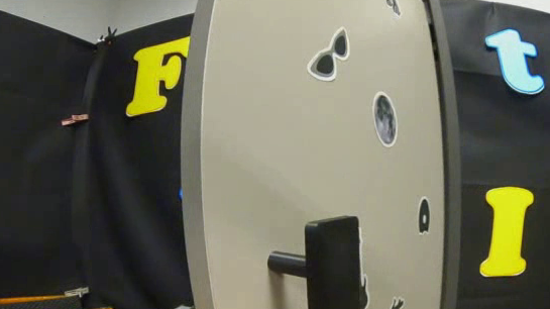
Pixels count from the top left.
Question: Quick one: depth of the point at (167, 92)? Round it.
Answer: Close to 93 cm.

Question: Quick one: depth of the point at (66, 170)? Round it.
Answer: Close to 93 cm.

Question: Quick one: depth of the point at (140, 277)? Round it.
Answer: Close to 85 cm.

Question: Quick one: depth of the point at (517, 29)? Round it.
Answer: Close to 77 cm.

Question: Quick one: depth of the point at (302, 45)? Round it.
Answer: Close to 17 cm.

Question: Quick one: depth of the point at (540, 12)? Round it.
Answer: Close to 76 cm.

